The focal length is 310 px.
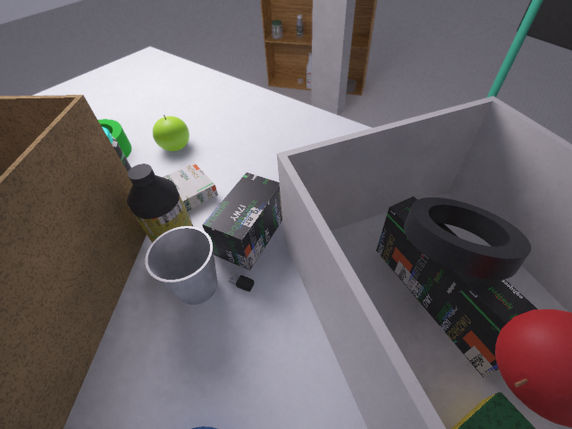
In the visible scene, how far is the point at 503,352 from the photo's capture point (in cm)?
23.7

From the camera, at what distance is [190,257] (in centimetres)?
43.3

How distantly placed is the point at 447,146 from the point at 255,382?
0.40m

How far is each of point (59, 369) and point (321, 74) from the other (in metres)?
1.84

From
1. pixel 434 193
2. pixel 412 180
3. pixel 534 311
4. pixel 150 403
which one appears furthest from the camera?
pixel 434 193

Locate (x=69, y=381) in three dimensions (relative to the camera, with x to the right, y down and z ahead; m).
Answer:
(-0.237, 0.183, 0.341)

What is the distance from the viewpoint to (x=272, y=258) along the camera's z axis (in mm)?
460

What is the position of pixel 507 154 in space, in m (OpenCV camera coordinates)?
(0.286, -0.078, 0.402)

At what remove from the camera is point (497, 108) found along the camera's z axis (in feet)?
1.30

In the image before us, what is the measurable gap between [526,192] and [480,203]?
0.252 ft

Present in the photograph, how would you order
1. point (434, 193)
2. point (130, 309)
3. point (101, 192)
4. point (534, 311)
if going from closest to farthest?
point (534, 311) < point (101, 192) < point (130, 309) < point (434, 193)

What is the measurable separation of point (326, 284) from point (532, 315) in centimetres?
16.3

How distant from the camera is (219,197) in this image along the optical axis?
1.798 ft

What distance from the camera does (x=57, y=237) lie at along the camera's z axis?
12.73 inches

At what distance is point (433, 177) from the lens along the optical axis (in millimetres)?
478

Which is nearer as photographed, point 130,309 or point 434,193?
point 130,309

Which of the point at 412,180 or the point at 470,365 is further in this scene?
the point at 412,180

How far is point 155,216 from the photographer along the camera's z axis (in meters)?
0.41

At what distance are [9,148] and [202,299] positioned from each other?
330 millimetres

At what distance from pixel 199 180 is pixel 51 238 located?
255 mm

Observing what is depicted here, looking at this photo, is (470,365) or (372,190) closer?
(470,365)

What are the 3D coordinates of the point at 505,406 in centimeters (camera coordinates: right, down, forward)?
(20.8, 18.2, 29.5)

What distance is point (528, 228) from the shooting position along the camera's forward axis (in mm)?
404
